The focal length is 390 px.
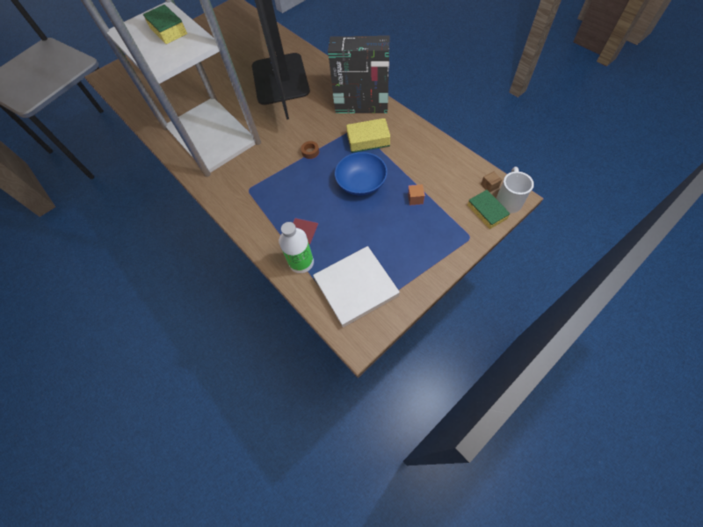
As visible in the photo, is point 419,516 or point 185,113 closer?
point 185,113

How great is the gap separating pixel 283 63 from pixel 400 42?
164.5 centimetres

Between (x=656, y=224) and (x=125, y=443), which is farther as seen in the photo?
(x=125, y=443)

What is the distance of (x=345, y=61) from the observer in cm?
103.3

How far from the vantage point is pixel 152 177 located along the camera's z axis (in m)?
2.130

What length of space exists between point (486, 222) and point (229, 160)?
28.89 inches

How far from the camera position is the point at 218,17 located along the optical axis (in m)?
1.472

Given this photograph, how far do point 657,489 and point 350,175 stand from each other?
58.26 inches

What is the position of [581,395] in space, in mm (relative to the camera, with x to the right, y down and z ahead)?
(873, 502, 1480)

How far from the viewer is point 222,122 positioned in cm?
118.8

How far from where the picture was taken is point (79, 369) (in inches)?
65.16

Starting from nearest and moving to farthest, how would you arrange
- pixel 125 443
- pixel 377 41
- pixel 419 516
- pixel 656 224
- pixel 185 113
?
pixel 656 224
pixel 377 41
pixel 185 113
pixel 419 516
pixel 125 443

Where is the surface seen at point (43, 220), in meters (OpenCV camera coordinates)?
(-1.615, -0.228, 2.043)

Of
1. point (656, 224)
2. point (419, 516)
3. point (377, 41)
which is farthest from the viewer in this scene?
point (419, 516)

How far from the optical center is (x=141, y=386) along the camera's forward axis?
1.603 meters

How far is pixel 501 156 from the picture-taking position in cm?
204.2

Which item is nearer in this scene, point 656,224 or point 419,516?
point 656,224

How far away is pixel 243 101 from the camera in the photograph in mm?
1017

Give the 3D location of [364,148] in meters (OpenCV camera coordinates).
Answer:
(0.036, -0.324, 1.102)

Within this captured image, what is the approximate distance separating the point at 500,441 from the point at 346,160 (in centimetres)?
114.7

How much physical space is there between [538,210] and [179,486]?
191.9cm

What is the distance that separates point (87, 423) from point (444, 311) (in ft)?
4.971

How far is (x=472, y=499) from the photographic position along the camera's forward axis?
53.11 inches
